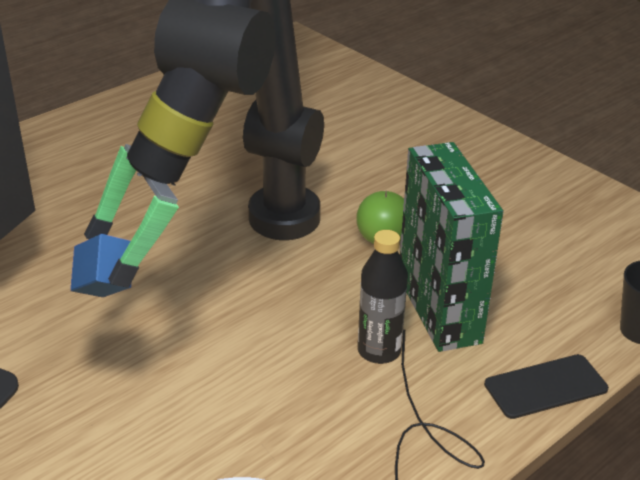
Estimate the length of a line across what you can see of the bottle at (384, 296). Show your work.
Actual span ≈ 5.5 cm
Opposite edges: (360, 295), (405, 298)
Span in pixels = √((405 - 360)² + (298 - 295)²) = 45 px
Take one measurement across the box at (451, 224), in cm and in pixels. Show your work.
Actual span ≈ 26.1 cm
Opposite edges: (442, 350), (458, 148)
Span in pixels = √((458 - 442)² + (350 - 148)²) = 203 px
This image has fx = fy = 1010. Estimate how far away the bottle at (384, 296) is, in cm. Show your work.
Distance = focal length · actual span / span in pixels = 1010 · 5.5 / 45 = 123.4 cm
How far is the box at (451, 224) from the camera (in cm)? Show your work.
Distance = focal length · actual span / span in pixels = 1010 · 26.1 / 203 = 129.9 cm
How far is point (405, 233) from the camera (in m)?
1.357
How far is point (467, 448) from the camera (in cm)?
117.0
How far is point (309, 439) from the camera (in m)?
1.177
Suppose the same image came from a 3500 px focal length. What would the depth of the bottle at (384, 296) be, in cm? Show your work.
Distance = focal length · actual span / span in pixels = 3500 · 5.5 / 45 = 427.8 cm
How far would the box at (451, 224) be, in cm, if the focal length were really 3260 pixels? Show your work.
Distance = focal length · actual span / span in pixels = 3260 · 26.1 / 203 = 419.1 cm
